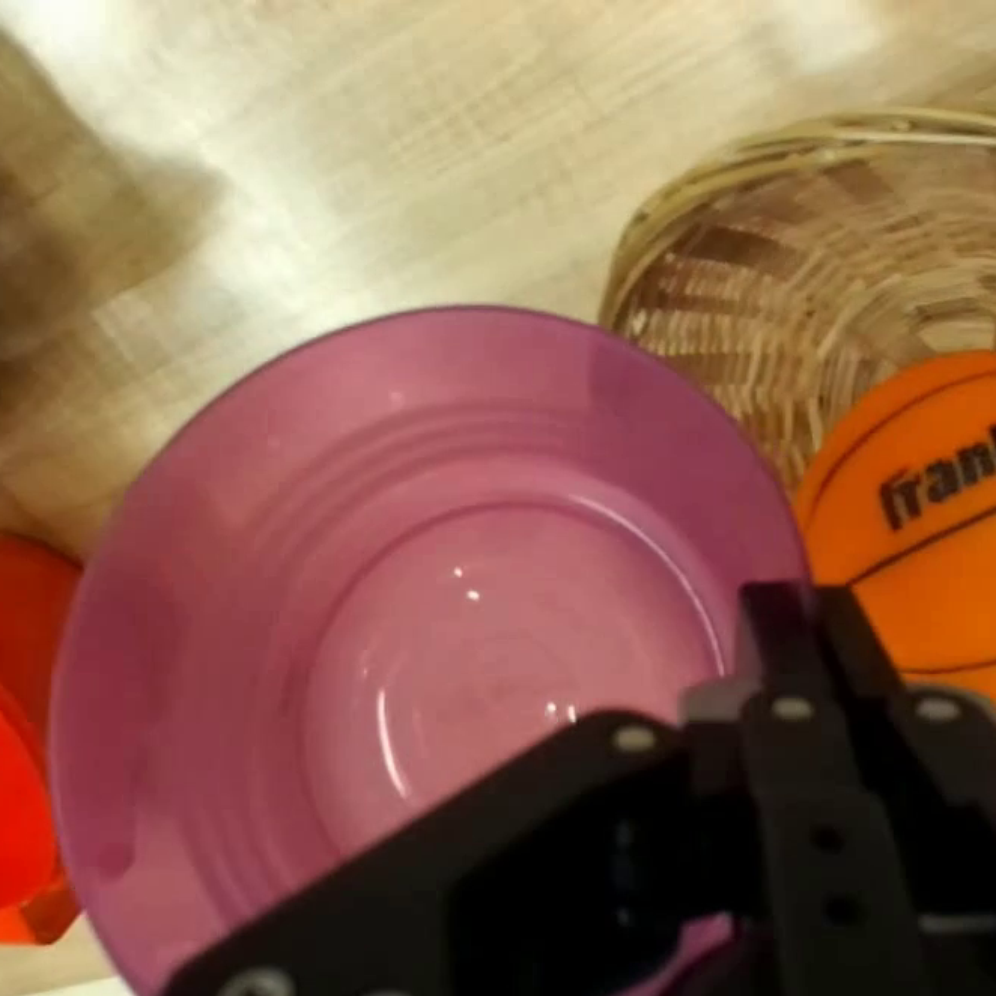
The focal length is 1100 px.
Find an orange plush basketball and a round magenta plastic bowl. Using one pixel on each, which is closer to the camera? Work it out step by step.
Orange plush basketball: pixel (983, 491), depth ~ 27.4 cm
Round magenta plastic bowl: pixel (434, 546), depth ~ 20.6 cm
Comparison: 20.6 < 27.4
Closer: round magenta plastic bowl
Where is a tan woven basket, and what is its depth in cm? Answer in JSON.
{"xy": [888, 238], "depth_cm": 28.3}
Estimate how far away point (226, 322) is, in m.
0.36
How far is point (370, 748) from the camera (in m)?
0.21
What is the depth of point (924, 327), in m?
0.29
